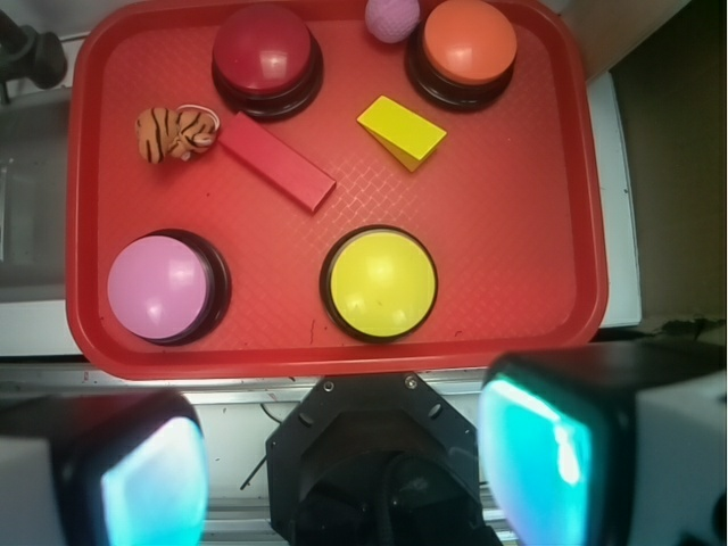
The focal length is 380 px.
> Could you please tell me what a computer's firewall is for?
Blocking unwanted network traffic
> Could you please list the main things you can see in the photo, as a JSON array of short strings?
["red tray", "dark red button", "orange button", "pink button", "yellow button", "yellow wedge", "red block", "toy tiger", "purple ball", "gripper"]
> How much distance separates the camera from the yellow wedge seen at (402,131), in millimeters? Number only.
277
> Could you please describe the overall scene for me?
A tray sits on a pale surface, holding some colourful domed buttons with black bases, a couple of blocks and a few small toys. The camera looks down from above, and the dark parts of a gripper, with glowing blue-green pads, show at the bottom of the picture.
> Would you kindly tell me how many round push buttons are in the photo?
There are four round push buttons.
